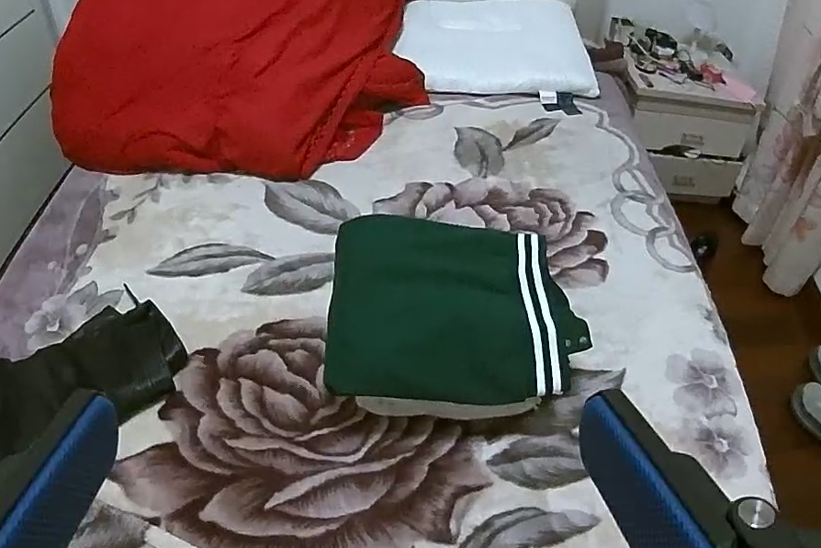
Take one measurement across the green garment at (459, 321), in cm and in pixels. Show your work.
Physical span ≈ 32.1 cm
Endpoints: (330, 308), (588, 335)
Span in pixels = √((588 - 330)² + (335 - 308)²) = 259 px
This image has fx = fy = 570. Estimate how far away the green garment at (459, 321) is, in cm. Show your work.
Depth = focal length × physical span / span in pixels = 570 × 32.1 / 259 = 70.6 cm
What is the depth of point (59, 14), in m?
1.71
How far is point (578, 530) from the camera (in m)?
0.57
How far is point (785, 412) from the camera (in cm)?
106.9
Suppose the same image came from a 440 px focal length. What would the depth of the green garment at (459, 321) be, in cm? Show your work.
Depth = focal length × physical span / span in pixels = 440 × 32.1 / 259 = 54.5 cm
